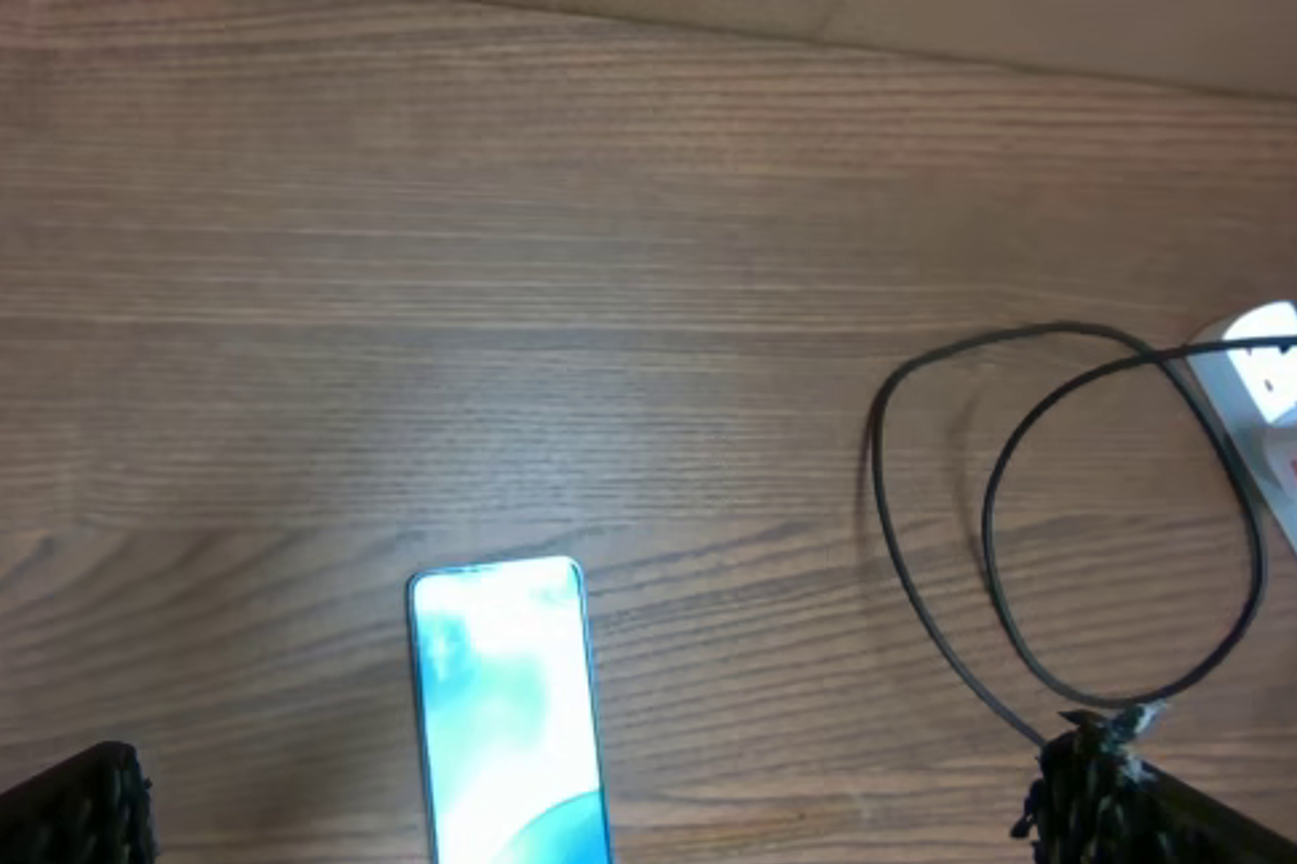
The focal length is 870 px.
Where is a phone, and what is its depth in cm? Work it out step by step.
Position in the image: (504, 680)
Edges: (422, 763), (595, 745)
Apparent span = sqrt((595 - 422)**2 + (763 - 745)**2) = 174 px
Physical span ~ 7.4 cm
Depth = focal length * physical span / apparent span = 870 * 7.4 / 174 = 37.0 cm
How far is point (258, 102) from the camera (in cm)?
38.8
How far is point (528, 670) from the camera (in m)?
0.374
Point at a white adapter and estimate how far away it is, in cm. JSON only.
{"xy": [1295, 423], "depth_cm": 44.5}
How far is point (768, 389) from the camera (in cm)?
42.7
